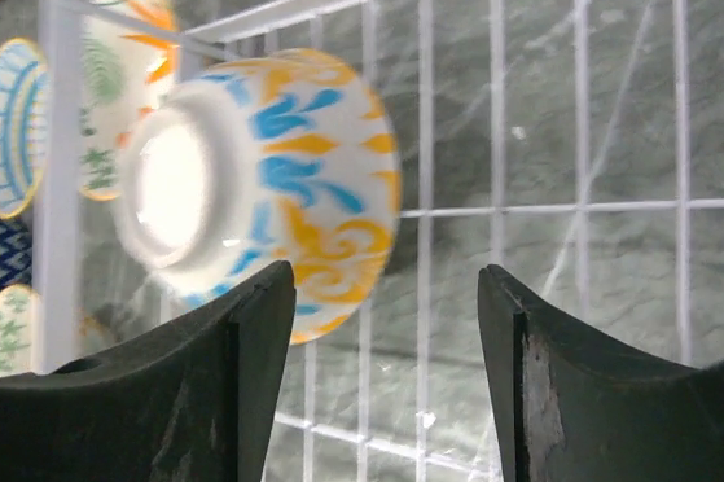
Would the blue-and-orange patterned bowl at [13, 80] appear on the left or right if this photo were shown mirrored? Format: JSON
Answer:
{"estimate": "right"}
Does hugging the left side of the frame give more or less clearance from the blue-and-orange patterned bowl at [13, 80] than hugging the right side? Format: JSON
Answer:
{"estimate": "less"}
